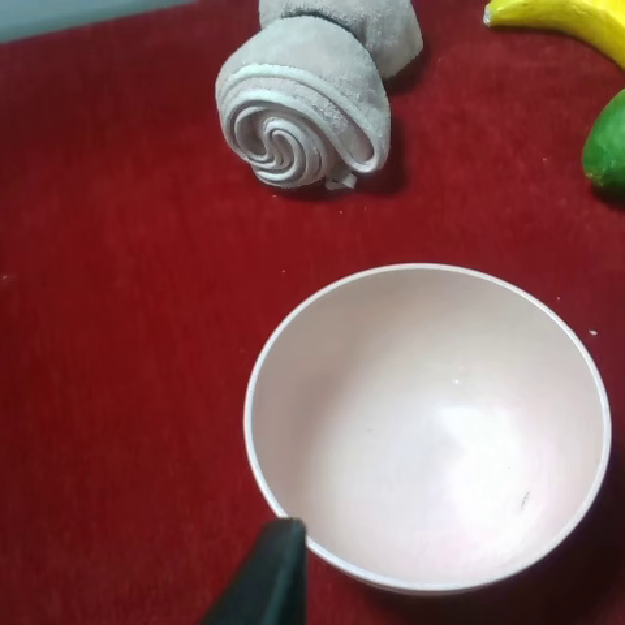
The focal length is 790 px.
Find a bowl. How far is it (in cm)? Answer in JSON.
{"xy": [427, 425], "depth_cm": 37.1}
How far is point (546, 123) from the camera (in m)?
0.491
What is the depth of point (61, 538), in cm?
35.7
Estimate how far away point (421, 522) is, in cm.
34.3
